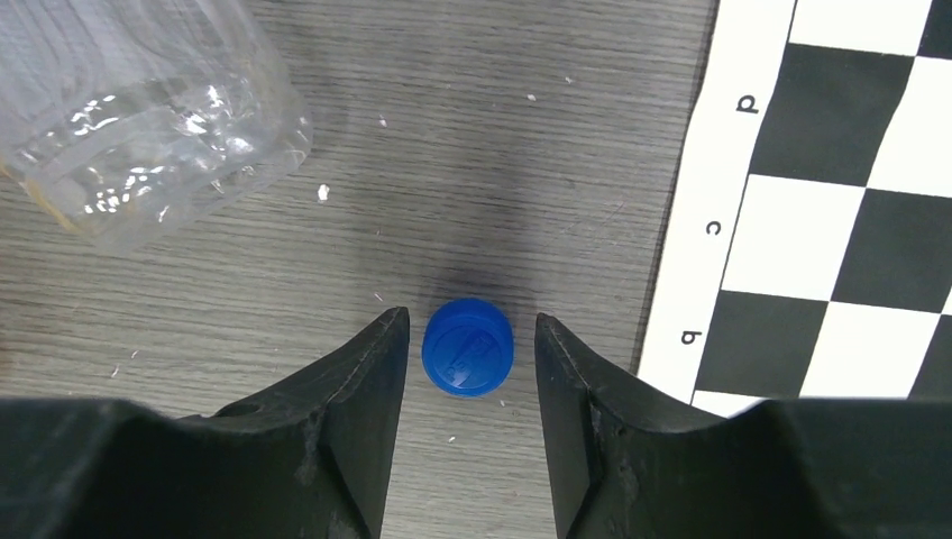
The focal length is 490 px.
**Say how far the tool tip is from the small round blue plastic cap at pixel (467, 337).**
8mm.

